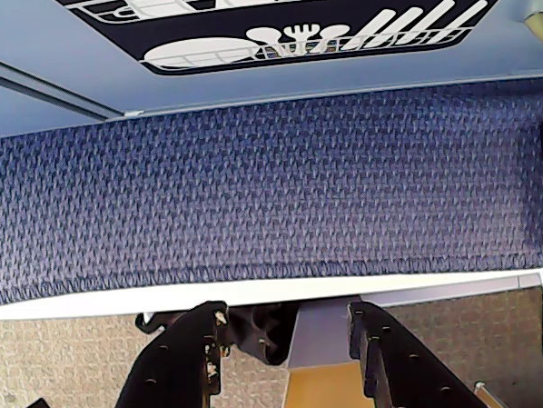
Prompt: From the camera's point of view, which is nearer: the spot at (x=95, y=123) or the spot at (x=219, y=52)?
Response: Going with the spot at (x=219, y=52).

Prompt: Quick sanity check: the spot at (x=22, y=274) more than 9 inches out from the camera? Answer yes or no.
Response: Yes

Prompt: For this image, determine the depth of the spot at (x=447, y=186).
Response: Roughly 11.4 inches.

Prompt: Tell me how far into the scene the spot at (x=513, y=186) sits, measured from the camera.
Response: Roughly 11.2 inches.

Prompt: What is the Euclidean distance between the spot at (x=447, y=186) and the spot at (x=95, y=123)?
Response: Roughly 7.0 inches.

